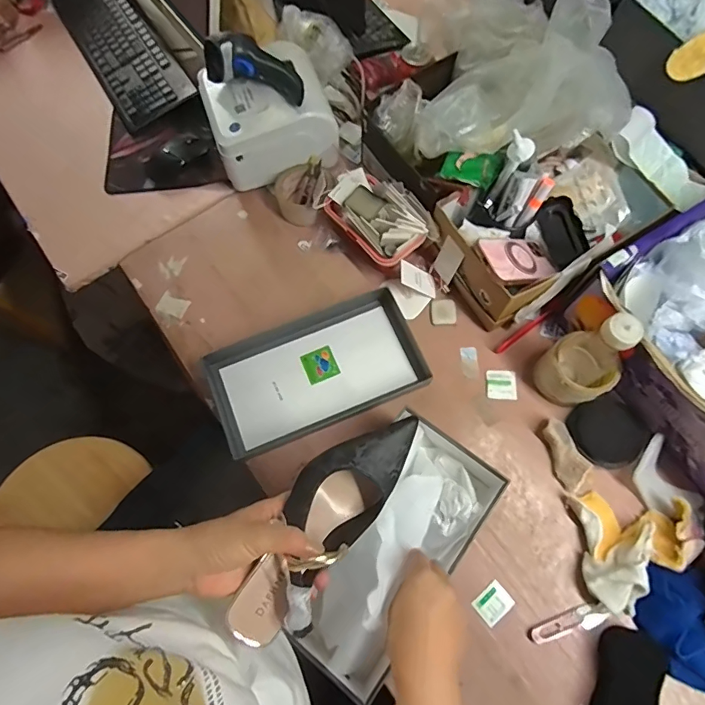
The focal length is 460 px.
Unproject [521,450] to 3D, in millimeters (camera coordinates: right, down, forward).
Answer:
(241, 140, 660)

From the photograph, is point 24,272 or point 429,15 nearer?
point 429,15

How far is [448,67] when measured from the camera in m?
0.782

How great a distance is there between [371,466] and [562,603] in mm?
367

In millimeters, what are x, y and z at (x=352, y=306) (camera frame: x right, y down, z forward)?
(-1, -73, 728)

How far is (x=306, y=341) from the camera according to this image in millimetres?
713

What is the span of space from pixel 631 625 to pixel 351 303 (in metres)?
0.561

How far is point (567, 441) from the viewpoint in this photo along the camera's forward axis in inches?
24.86

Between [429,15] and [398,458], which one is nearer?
[398,458]

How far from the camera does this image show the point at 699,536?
1.903 feet

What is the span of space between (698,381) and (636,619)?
303 millimetres

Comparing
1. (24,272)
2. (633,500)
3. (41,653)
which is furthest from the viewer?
(24,272)

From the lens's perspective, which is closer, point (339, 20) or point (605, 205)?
point (605, 205)

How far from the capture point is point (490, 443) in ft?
2.192

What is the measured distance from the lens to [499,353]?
2.306 ft

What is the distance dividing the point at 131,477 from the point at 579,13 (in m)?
0.882

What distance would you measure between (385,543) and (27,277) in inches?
42.63

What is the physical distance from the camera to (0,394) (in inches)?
55.68

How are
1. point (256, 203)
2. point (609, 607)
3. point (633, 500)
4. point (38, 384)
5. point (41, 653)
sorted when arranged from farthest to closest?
point (38, 384) → point (256, 203) → point (633, 500) → point (609, 607) → point (41, 653)

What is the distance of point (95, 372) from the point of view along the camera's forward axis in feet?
4.755

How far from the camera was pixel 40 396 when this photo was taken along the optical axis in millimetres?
1441

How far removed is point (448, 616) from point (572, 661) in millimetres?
291

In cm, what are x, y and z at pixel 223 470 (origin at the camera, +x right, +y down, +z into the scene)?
(-18.3, 16.7, 65.0)
